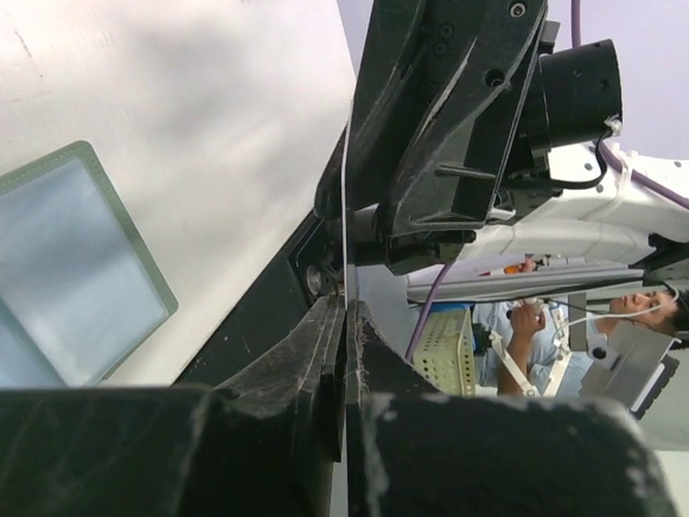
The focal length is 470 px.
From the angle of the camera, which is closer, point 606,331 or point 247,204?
point 247,204

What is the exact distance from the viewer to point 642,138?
0.648 m

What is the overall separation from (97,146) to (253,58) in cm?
20.7

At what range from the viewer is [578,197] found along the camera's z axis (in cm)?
34.3

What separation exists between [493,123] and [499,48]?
0.103ft

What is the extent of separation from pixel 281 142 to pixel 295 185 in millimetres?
44

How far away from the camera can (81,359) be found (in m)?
0.220

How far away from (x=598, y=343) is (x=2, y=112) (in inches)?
37.45

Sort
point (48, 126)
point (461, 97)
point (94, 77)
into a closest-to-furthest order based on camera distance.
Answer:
point (461, 97), point (48, 126), point (94, 77)

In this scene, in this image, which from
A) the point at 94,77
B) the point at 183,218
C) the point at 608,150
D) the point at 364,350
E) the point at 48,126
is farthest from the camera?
the point at 608,150

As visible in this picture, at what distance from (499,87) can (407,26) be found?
46 millimetres

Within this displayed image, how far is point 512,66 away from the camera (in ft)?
0.594

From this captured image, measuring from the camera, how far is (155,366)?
0.271 meters

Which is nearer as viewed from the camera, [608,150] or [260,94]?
[608,150]

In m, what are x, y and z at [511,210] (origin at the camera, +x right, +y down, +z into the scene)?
(0.120, -0.034, 0.328)

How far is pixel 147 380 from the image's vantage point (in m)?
0.264

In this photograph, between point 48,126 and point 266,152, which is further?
point 266,152

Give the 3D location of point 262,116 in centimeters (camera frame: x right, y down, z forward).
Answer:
(-7.3, -12.6, 41.4)

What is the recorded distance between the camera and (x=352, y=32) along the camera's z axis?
2.218ft

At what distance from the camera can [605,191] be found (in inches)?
13.55

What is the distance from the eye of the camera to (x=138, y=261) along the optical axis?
26.2 centimetres

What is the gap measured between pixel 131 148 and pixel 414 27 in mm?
174

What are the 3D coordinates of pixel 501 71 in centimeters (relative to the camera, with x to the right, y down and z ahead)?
(6.2, -7.4, 18.0)
